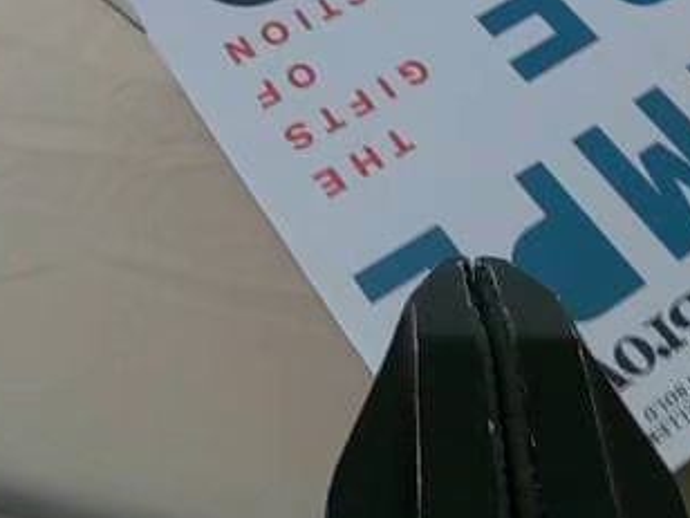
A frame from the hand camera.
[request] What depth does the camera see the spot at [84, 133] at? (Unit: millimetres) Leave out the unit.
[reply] 311
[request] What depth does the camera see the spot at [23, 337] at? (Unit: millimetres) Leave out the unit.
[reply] 288
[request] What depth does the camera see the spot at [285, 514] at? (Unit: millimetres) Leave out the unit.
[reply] 260
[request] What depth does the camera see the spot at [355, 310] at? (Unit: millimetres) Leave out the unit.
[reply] 213
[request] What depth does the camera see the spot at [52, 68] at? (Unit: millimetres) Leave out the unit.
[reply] 322
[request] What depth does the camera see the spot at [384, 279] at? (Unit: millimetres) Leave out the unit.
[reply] 216
